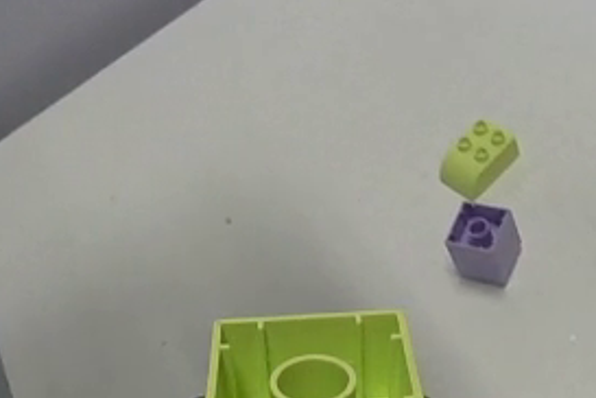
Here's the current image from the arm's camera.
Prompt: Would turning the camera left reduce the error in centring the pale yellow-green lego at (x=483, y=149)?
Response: no

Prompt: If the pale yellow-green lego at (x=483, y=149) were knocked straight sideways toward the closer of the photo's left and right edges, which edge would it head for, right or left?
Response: right

